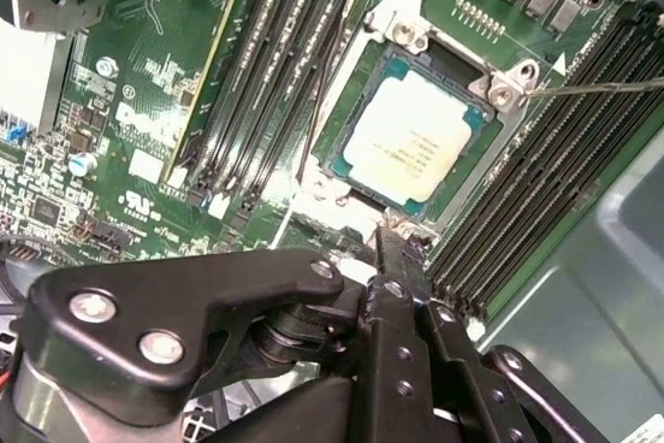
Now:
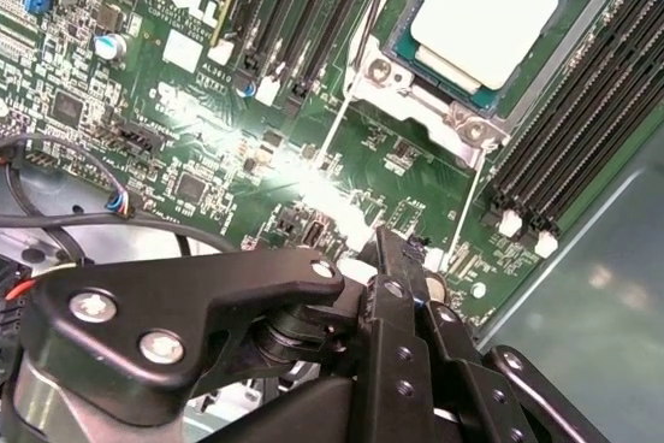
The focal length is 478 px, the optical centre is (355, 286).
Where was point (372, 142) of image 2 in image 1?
[317, 240]
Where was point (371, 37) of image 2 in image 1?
[310, 157]
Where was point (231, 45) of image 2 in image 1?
[185, 170]
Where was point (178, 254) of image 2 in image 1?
hidden
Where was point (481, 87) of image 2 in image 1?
[409, 199]
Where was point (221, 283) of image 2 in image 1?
on the gripper
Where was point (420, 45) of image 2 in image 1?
[352, 166]
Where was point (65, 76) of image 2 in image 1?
[44, 185]
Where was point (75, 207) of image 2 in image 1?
hidden
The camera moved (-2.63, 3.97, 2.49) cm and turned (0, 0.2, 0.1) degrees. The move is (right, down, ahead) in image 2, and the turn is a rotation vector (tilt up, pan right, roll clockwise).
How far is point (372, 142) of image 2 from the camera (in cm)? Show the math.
Same point in image 1: (317, 240)
Lens distortion: small
Without the rotation = (317, 240) rotated by (0, -0.2, -0.1) degrees = (315, 240)
Parallax in y = 240 - 142 = 98 px
Pixels from centre = 240 - 286 = -46 px
Depth = (focal length × move down - pixels from centre × move ahead) / parallax = (478 × 3.97 - (-46) × 2.49) / 98 = (1897.66 - (-114.54)) / 98 = 2012.2 / 98 = 20.5 cm
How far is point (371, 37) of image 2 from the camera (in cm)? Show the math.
Same point in image 1: (310, 157)
Lens distortion: small
Without the rotation = (310, 157) rotated by (0, -0.2, -0.1) degrees = (308, 157)
Parallax in y = 157 - 37 = 120 px
Pixels from centre = 157 - 286 = -129 px
Depth = (focal length × move down - pixels from centre × move ahead) / parallax = (478 × 3.97 - (-129) × 2.49) / 120 = (1897.66 - (-321.21)) / 120 = 2218.87 / 120 = 18.5 cm
